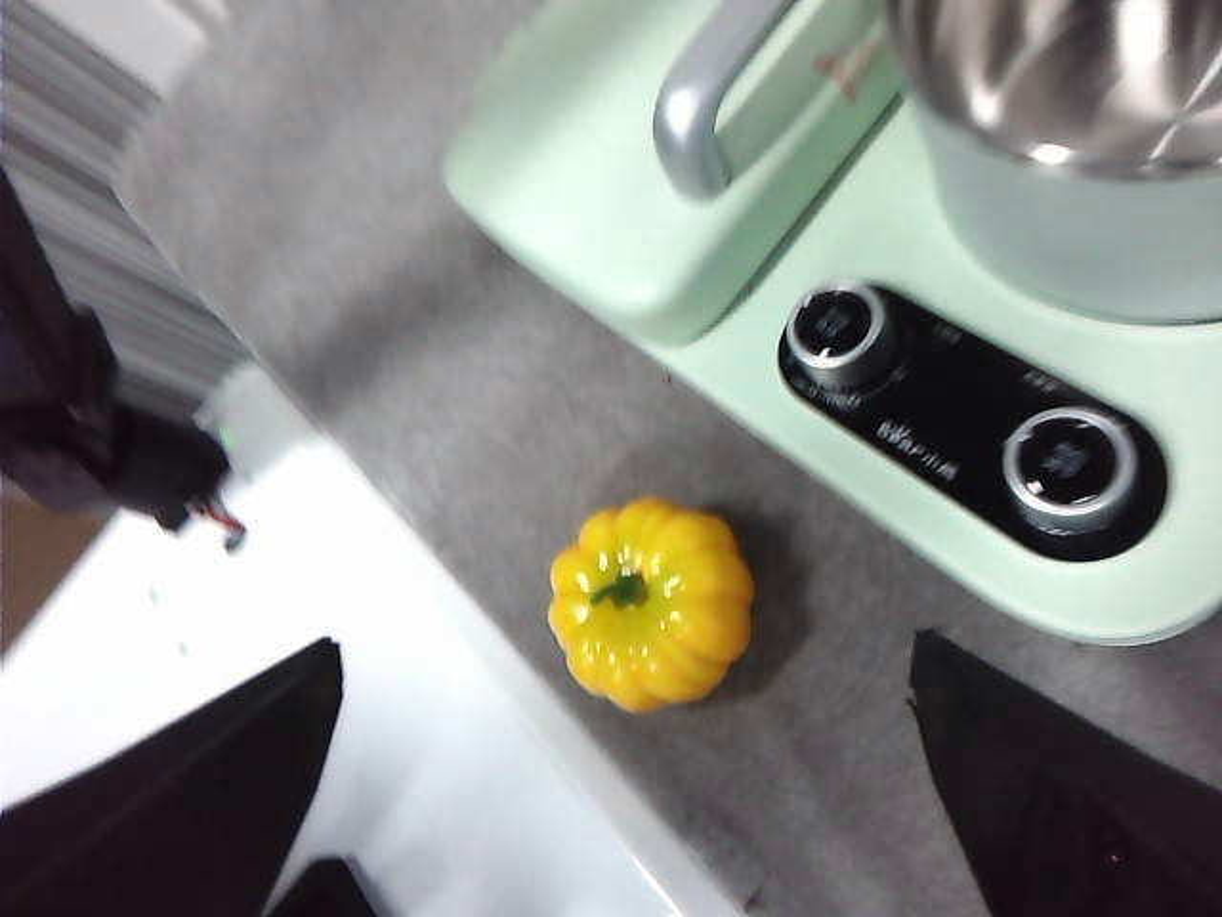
Ignore everything else; how wide is the glossy yellow-orange ribbed pumpkin, in cm? A rough figure will do. -> 8 centimeters
Can you see whether the grey table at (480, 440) or the glossy yellow-orange ribbed pumpkin is farther from the camera? -> the grey table
